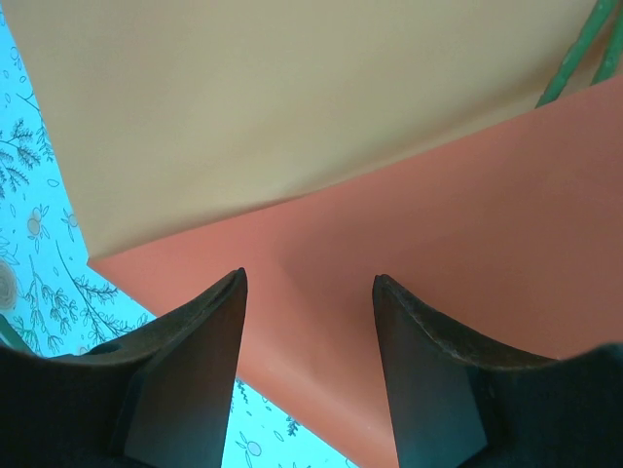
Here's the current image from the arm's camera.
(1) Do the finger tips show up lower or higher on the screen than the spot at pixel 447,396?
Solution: higher
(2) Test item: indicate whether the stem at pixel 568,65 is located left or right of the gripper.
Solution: right
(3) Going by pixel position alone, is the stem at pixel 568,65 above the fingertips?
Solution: yes
